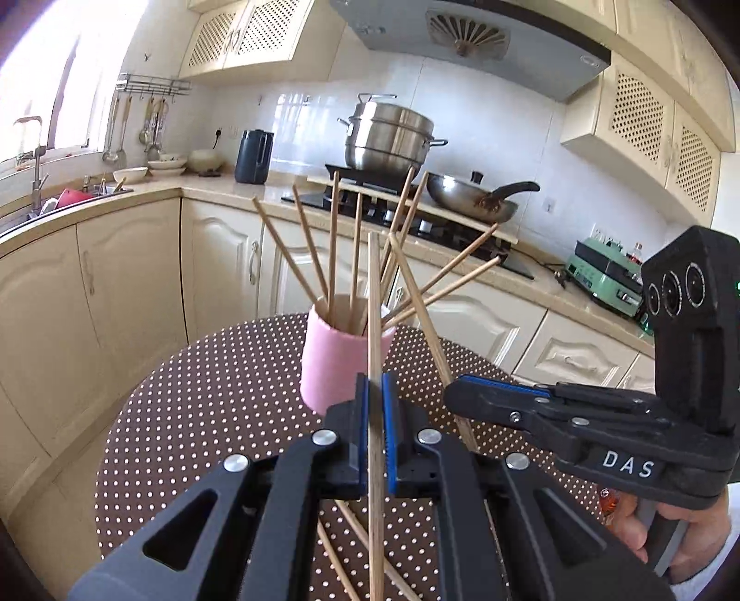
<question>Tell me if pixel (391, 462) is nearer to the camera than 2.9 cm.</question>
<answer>No</answer>
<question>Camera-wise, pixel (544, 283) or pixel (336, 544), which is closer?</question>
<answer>pixel (336, 544)</answer>
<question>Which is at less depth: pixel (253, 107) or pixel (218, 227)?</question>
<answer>pixel (218, 227)</answer>
